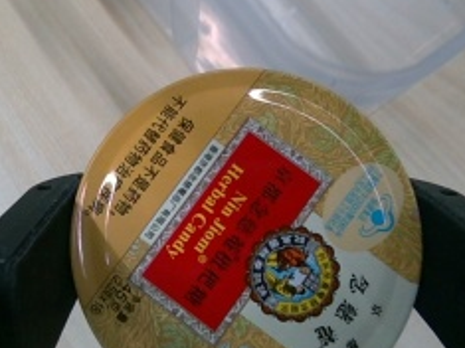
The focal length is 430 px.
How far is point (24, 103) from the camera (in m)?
0.232
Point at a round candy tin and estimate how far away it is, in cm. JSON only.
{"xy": [246, 222], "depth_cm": 7.4}
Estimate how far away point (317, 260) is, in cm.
7.3
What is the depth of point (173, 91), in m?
0.077
